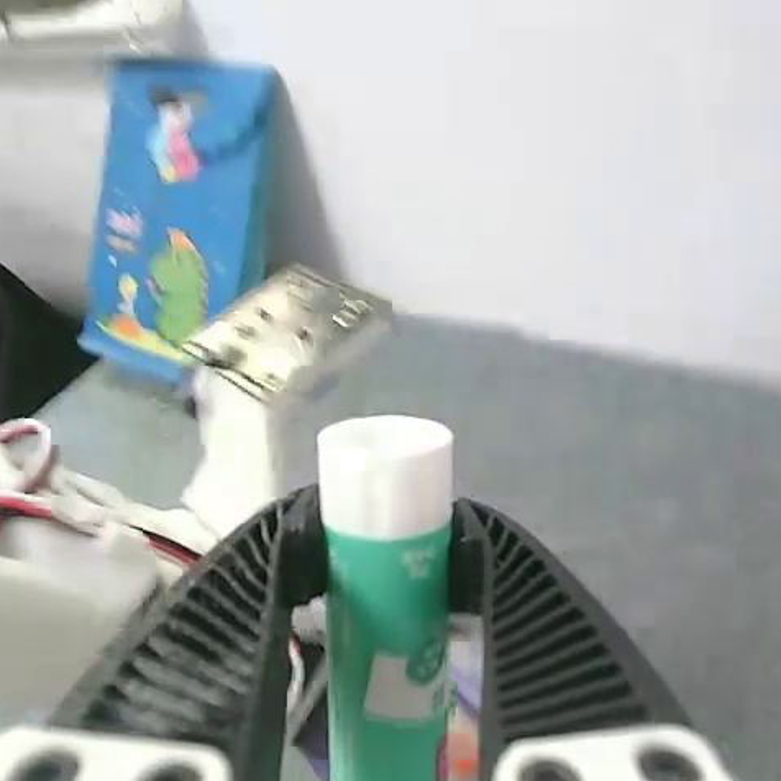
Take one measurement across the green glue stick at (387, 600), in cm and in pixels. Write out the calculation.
Real size ≈ 2.0 cm
Opposite edges: (327, 600), (447, 600)
Size in the image = 447 − 327 = 120 px
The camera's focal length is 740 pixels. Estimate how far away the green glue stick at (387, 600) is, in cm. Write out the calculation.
Distance from the camera = focal length × real size ÷ size in the image = 740 × 2.0 ÷ 120 = 12.3 cm
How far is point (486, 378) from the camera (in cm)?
59.6
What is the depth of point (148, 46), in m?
0.631
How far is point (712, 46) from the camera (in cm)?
41.8
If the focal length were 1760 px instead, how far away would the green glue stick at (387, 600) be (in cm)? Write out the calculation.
Distance from the camera = focal length × real size ÷ size in the image = 1760 × 2.0 ÷ 120 = 29.3 cm
